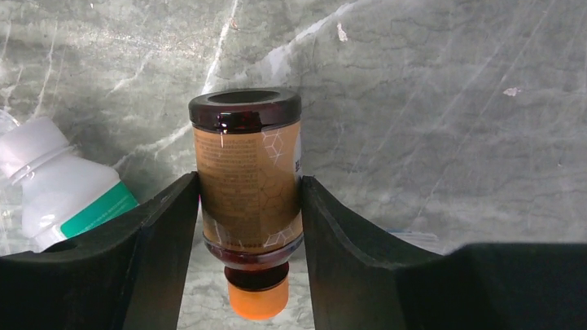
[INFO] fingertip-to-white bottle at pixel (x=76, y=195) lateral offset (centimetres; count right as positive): -7
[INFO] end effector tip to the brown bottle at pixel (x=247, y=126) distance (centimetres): 3
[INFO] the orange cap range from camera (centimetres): 15
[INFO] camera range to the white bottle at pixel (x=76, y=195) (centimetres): 15
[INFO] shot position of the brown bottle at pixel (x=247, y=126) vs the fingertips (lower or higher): higher
